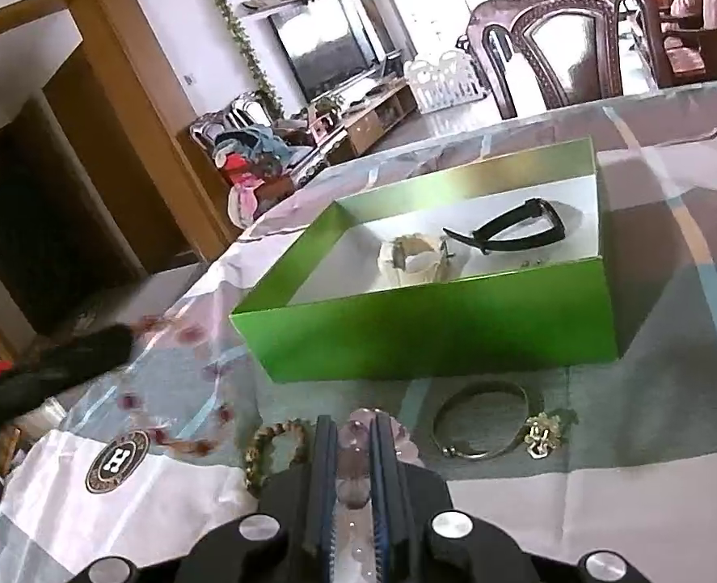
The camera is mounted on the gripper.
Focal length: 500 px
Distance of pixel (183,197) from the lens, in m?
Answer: 3.372 metres
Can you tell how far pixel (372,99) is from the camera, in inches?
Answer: 180.8 inches
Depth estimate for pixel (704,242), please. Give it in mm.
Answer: 312 millimetres
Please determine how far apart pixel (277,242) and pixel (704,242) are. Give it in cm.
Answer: 56.8 centimetres
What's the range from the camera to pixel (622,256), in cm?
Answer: 34.7 centimetres
